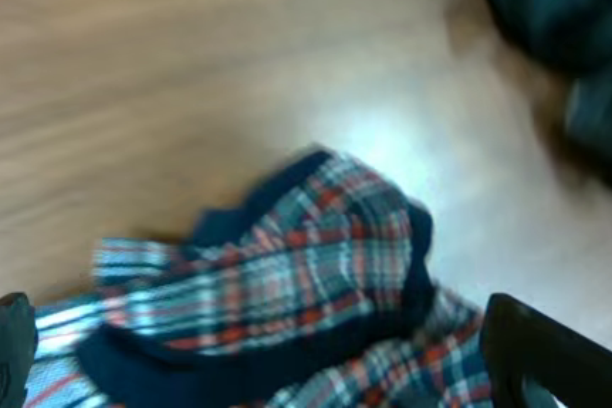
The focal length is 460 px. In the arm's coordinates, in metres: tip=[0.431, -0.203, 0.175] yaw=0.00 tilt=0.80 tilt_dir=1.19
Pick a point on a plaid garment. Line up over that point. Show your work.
Plaid garment: at (247, 294)
Going straight down, the gripper lands at: (156, 295)
Error right in the picture ~ 0.044 m
Error up in the picture ~ 0.001 m
Picture right, in the arm's axes = (cos(yaw), sin(yaw)) = (cos(0.00), sin(0.00)) = (1.000, 0.000)
Picture up, in the arm's axes = (-sin(yaw), cos(yaw)) = (0.000, 1.000)
Move = error right * picture right + error up * picture up = 0.044 * (1.000, 0.000) + 0.001 * (0.000, 1.000) = (0.044, 0.001) m
Goal = tip + move = (0.431, -0.203) + (0.044, 0.001) = (0.475, -0.202) m
Length of the move = sqrt(0.044**2 + 0.001**2) = 0.044 m
Lined up to begin with (within 0.02 m)? 0.044 >= 0.02, so no
